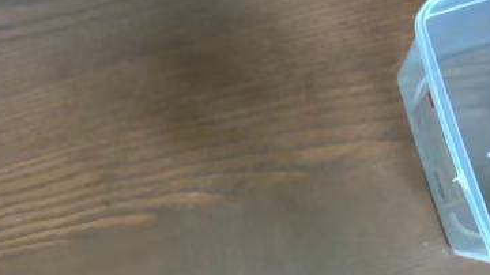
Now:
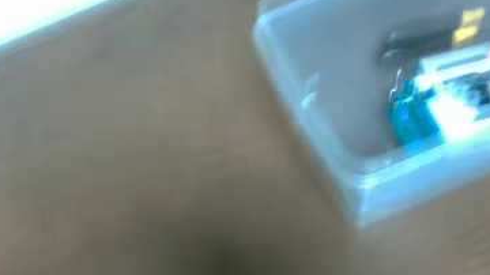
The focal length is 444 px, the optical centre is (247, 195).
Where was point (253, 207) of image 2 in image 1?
[352, 207]
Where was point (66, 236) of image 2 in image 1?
[137, 202]
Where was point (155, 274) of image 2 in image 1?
[241, 265]
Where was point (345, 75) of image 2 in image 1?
[477, 53]
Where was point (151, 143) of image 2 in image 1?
[236, 99]
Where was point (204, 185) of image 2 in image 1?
[298, 169]
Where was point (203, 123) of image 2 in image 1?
[300, 84]
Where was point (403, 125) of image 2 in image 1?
out of view
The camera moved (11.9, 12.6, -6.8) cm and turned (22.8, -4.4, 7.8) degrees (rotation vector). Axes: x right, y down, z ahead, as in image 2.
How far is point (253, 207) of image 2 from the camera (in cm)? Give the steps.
Match in image 1: (352, 207)
Lens distortion: small
Corrected for the turn = (352, 207) rotated by (-22.8, 4.4, -7.8) degrees = (414, 378)
Shift in y = 378 - 207 = 171 px
Pixels from centre = 378 - 195 = 183 px
Depth = (focal length * move down - pixels from centre * move ahead) / shift = (444 * 12.6 - 183 * (-6.8)) / 171 = (5594.4 - (-1244.4)) / 171 = 6838.8 / 171 = 40.0 cm
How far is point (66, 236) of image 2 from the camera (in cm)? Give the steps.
Match in image 1: (137, 202)
Lens distortion: small
Corrected for the turn = (137, 202) rotated by (-22.8, 4.4, -7.8) degrees = (179, 402)
Shift in y = 402 - 236 = 166 px
Pixels from centre = 402 - 195 = 207 px
Depth = (focal length * move down - pixels from centre * move ahead) / shift = (444 * 12.6 - 207 * (-6.8)) / 166 = (5594.4 - (-1407.6)) / 166 = 7002 / 166 = 42.2 cm
